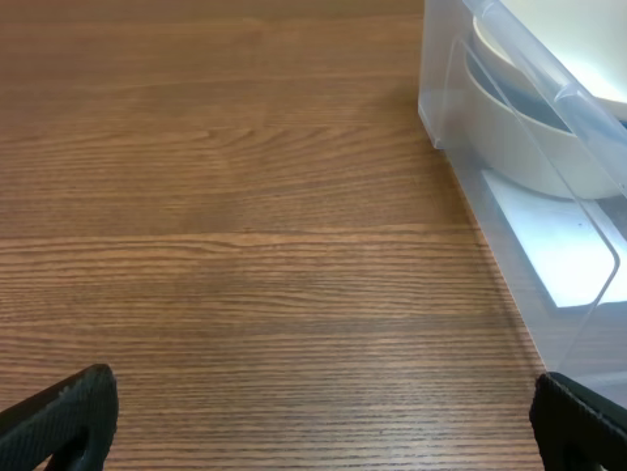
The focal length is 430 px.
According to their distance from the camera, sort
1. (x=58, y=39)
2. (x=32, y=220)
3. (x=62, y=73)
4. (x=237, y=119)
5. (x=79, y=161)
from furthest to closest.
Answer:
(x=58, y=39) > (x=62, y=73) > (x=237, y=119) > (x=79, y=161) > (x=32, y=220)

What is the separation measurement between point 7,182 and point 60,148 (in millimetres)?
49

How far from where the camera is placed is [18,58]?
0.480 metres

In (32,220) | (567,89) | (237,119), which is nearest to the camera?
(567,89)

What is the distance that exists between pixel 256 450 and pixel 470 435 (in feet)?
0.333

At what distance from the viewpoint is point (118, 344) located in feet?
0.779

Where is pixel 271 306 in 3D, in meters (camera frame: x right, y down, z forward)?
(-0.025, 0.042, 0.250)

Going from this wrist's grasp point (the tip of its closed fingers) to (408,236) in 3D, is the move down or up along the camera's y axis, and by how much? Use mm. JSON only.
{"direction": "up", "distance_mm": 34}

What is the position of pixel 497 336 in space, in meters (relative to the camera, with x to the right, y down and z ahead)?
(0.102, 0.056, 0.232)

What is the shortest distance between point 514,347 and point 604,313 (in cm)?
6.2

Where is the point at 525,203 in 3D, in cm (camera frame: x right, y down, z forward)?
(15.3, -2.3, 29.8)

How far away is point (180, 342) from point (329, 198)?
14.2 cm

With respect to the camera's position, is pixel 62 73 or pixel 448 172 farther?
pixel 62 73

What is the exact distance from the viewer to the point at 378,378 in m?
0.219

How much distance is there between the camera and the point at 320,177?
1.074 feet

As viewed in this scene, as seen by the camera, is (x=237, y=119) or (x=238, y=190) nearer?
(x=238, y=190)

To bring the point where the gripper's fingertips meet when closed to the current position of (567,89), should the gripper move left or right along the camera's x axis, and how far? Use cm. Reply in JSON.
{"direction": "right", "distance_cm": 9.3}

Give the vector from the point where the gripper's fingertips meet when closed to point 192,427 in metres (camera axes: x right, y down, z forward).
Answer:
(-0.061, 0.059, 0.111)

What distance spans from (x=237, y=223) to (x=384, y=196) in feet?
0.354

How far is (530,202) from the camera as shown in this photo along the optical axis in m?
0.298

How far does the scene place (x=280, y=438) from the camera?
201 mm

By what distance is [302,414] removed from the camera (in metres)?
0.208

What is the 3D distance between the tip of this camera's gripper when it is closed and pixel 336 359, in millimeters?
136

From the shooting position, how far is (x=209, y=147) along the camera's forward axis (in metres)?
0.358

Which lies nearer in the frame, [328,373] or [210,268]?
[328,373]

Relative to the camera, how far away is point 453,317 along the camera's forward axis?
0.241 metres

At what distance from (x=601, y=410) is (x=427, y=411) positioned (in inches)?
5.73
